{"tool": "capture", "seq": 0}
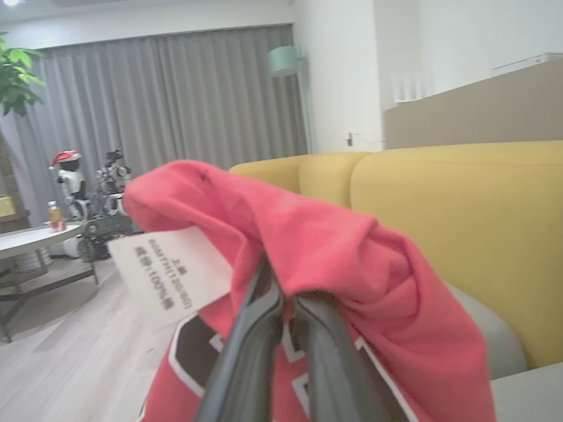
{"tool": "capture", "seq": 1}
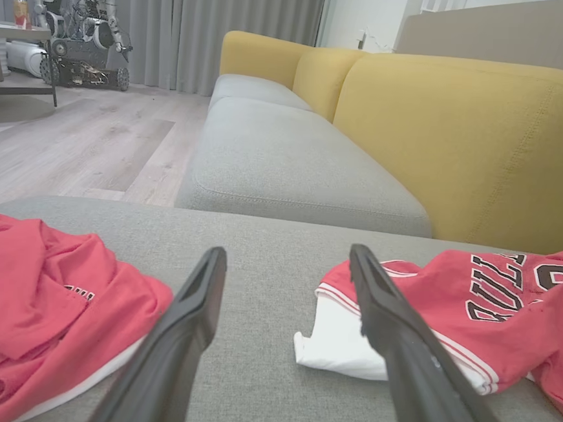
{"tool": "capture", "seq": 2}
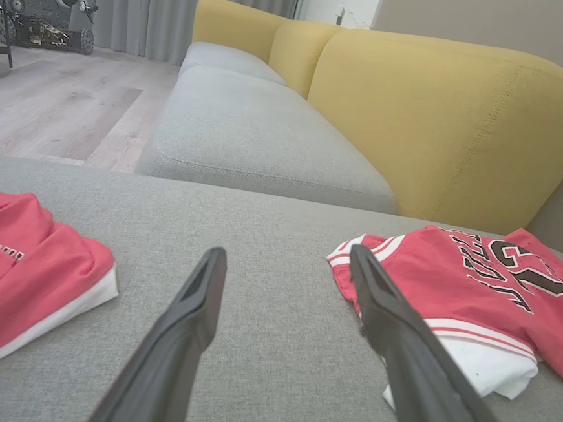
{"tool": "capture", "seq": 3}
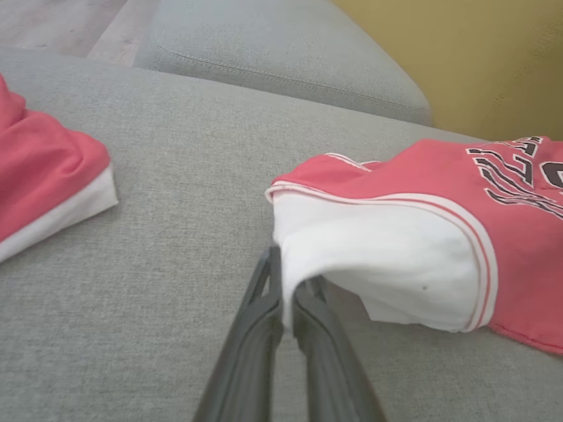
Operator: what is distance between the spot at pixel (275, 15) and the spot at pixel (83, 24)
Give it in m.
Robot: I'd say 1.10 m.
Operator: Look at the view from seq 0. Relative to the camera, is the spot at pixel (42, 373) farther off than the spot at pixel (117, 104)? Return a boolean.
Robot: False
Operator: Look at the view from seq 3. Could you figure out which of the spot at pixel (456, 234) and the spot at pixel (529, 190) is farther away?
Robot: Probably the spot at pixel (529, 190).
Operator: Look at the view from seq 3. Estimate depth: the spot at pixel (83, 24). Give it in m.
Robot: About 1.31 m from the camera.
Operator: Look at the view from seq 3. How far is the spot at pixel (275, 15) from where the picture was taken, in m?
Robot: Around 0.65 m.
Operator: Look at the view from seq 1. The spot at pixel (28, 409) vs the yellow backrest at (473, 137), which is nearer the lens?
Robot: The closer one is the spot at pixel (28, 409).
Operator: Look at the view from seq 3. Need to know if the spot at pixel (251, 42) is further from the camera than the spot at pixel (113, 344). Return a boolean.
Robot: True
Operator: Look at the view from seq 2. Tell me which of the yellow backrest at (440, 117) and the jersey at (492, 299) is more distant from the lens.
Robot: It would be the yellow backrest.
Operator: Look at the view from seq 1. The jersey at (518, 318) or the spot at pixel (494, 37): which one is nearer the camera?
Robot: The jersey at (518, 318) sits closer.
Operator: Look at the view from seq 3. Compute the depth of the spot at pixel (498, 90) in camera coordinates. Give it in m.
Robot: Looks like 0.57 m.
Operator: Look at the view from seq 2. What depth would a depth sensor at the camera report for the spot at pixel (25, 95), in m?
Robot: It's roughly 1.56 m from the lens.
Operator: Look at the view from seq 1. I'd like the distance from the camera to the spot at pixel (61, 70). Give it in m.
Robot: About 2.61 m from the camera.
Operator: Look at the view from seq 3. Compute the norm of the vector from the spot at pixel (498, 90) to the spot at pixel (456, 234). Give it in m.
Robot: Roughly 0.59 m in a straight line.
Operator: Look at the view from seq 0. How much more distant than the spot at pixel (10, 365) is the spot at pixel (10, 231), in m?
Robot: The spot at pixel (10, 231) is farther by 1.02 m.
